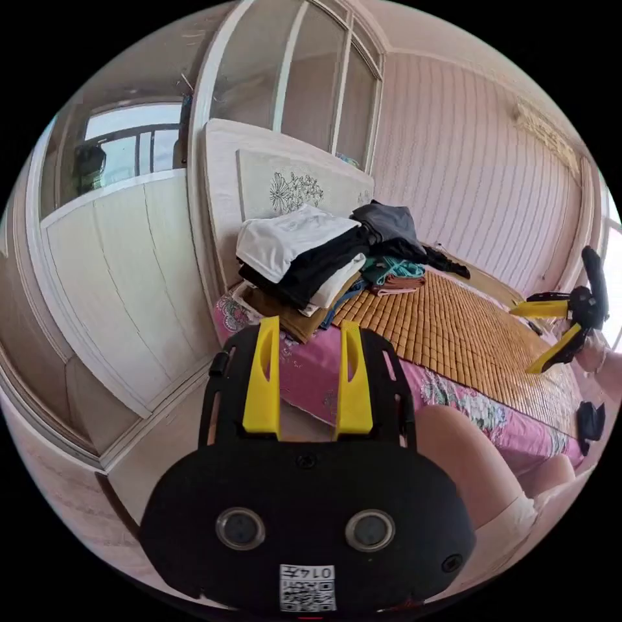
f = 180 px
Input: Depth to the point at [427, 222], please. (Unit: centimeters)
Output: The depth is 170.9 centimeters.
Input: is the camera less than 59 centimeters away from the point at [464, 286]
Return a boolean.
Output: false
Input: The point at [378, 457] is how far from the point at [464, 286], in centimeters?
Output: Best guess: 141.7 centimeters.
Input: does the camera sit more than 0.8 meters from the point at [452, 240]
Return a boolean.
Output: true
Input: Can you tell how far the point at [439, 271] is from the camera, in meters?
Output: Roughly 1.124 meters from the viewpoint.
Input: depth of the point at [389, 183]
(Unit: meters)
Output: 1.676 meters or so.
